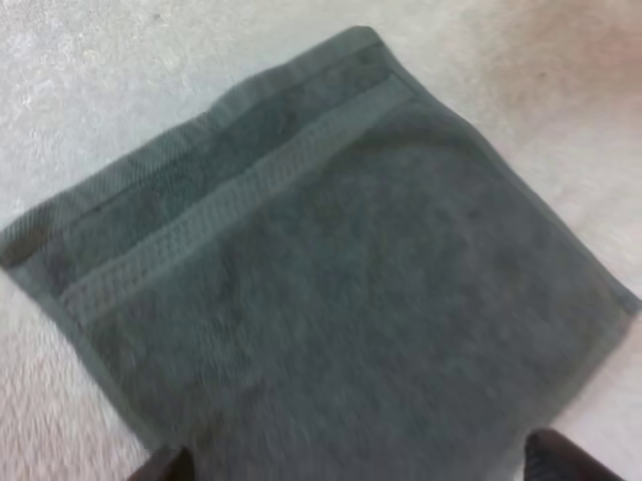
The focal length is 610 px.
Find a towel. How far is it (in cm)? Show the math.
Position in the image: (331, 261)
Edges: (140, 438), (501, 158)
Size in the image = sqrt((501 - 140)**2 + (438 - 158)**2) = 457 px
Real size ~ 27.1 cm
Depth = focal length * real size / size in the image = 610 * 27.1 / 457 = 36.2 cm
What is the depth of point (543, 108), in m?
0.419
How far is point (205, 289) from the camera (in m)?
0.324
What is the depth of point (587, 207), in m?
0.407
